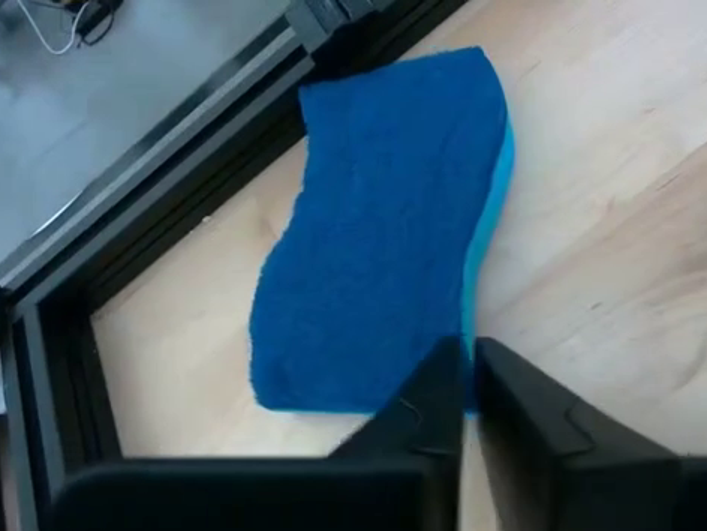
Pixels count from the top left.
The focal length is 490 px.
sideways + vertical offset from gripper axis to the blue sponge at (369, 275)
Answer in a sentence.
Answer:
You point straight at the blue sponge after moving 1.0 inches left and 0.4 inches up.
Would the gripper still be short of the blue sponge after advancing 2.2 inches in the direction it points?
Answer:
No.
